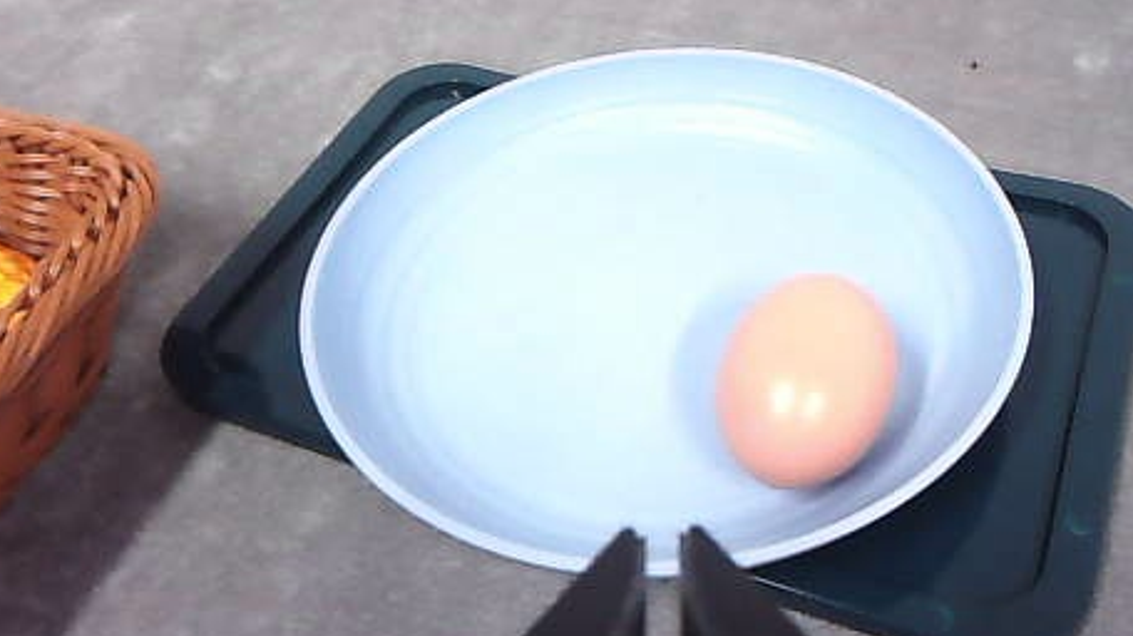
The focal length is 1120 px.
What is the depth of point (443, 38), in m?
0.45
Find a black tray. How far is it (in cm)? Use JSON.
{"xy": [975, 577], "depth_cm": 26.9}
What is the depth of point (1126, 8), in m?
0.43
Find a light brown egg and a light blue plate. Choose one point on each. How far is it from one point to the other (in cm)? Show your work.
Light brown egg: at (811, 368), depth ~ 26.7 cm
Light blue plate: at (527, 286), depth ~ 34.0 cm
Offset across the image ~ 7.8 cm
Depth offset = 34.0 - 26.7 = 7.3 cm
Straight-line distance = sqrt(offset across the image**2 + depth offset**2) = sqrt(7.8**2 + 7.3**2) = 10.7 cm
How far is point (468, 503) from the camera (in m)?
0.28
